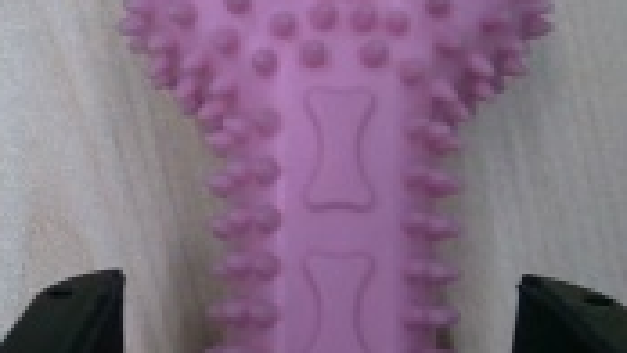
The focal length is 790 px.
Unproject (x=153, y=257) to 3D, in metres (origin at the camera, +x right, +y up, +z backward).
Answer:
(-0.026, -0.013, -0.125)

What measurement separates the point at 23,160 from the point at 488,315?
8.0 centimetres

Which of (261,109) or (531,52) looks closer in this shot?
(261,109)

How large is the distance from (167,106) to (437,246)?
0.059 meters

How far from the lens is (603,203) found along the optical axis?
5.17 inches

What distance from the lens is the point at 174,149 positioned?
0.128m

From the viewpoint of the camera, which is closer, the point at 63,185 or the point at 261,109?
the point at 261,109

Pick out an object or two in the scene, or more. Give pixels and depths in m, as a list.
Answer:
- pink bone toy [340,325]: 0.082 m

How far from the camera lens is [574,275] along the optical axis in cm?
12.9

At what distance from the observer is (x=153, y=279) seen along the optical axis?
0.409ft

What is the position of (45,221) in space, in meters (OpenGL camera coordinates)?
(-0.044, -0.007, -0.125)

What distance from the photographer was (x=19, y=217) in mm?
125

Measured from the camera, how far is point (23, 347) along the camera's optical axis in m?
0.073

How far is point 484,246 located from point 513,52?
0.145 feet

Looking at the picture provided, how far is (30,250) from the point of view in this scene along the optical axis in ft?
0.407

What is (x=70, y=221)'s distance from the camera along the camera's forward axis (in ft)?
0.411

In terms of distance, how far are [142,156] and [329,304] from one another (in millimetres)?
56
